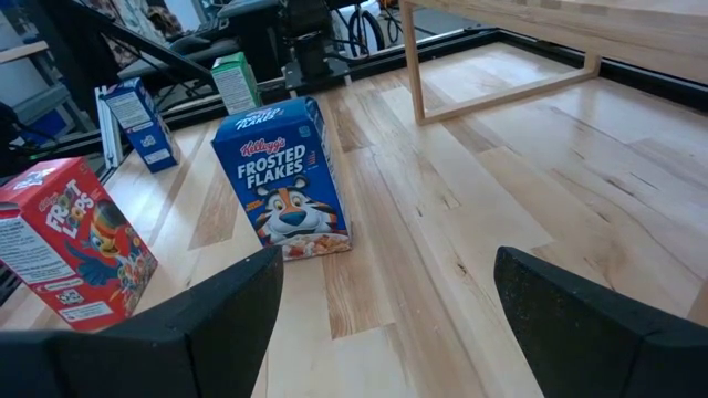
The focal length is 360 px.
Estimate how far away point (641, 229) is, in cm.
25.4
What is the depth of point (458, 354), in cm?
21.0
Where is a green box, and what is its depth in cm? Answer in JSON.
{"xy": [232, 72], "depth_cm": 47.6}
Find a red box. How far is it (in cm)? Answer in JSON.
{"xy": [74, 250], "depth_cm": 25.9}
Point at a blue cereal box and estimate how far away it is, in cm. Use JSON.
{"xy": [271, 145], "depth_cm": 25.2}
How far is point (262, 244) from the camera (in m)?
0.300
